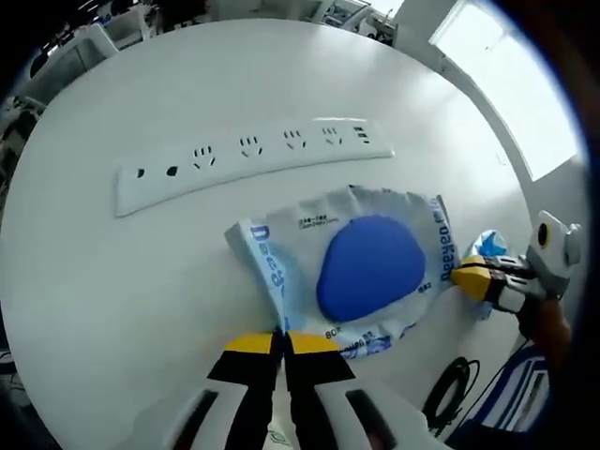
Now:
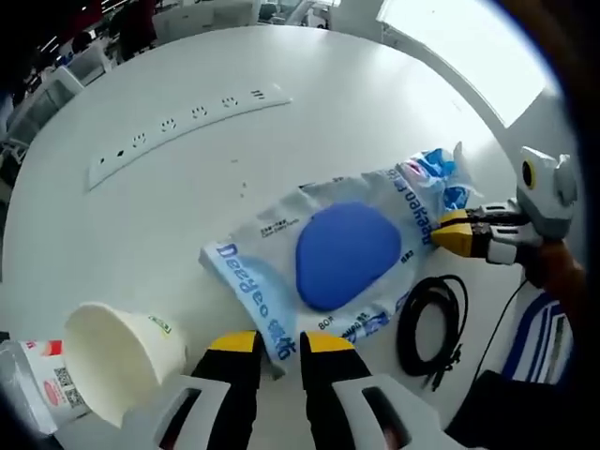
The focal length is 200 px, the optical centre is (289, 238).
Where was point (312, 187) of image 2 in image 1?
moved
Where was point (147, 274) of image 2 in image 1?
hidden
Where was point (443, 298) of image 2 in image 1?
[462, 371]
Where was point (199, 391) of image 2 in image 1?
on the gripper
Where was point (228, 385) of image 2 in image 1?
on the gripper
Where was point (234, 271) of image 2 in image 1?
moved
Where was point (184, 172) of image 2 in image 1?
hidden
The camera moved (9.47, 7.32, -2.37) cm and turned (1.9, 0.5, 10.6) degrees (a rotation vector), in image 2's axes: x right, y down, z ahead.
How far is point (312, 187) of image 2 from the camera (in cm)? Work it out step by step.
Match in image 1: it moved, so can't triangulate
Depth ≈ 16.5 cm
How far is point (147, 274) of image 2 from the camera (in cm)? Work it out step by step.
Match in image 1: hidden, so can't triangulate
Depth ≈ 14.3 cm
